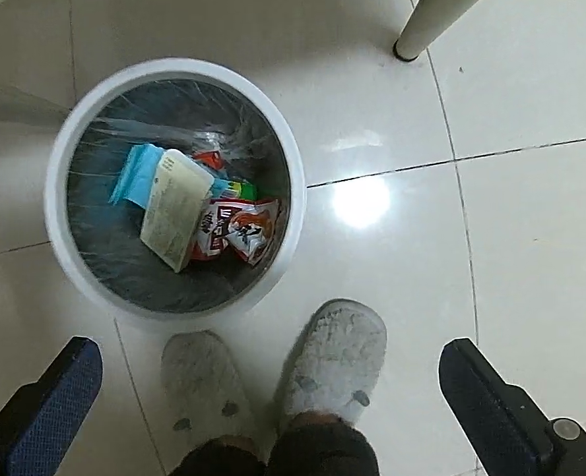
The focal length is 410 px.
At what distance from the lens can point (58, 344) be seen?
431 millimetres

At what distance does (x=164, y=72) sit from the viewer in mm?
293

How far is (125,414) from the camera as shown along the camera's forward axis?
442mm

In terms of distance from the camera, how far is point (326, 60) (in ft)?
1.329

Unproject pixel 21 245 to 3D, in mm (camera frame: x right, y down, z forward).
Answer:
(-337, 12, 425)

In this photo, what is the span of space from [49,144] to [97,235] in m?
0.159

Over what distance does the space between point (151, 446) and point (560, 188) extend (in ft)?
1.969

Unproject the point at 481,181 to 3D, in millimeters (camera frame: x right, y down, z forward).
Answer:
(210, -61, 415)

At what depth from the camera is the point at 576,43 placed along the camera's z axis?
0.399 metres

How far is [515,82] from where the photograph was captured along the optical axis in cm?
40.4

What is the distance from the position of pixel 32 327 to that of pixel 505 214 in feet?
1.940

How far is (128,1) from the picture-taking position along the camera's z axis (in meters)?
0.394

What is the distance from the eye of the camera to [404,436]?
0.445 meters

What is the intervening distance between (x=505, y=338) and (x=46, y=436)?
481 millimetres

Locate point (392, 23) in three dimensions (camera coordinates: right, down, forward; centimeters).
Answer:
(11.5, -23.9, 40.2)

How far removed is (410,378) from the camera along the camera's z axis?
0.438m

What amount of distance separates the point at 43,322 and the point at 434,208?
1.583ft

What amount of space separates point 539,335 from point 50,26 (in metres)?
0.727
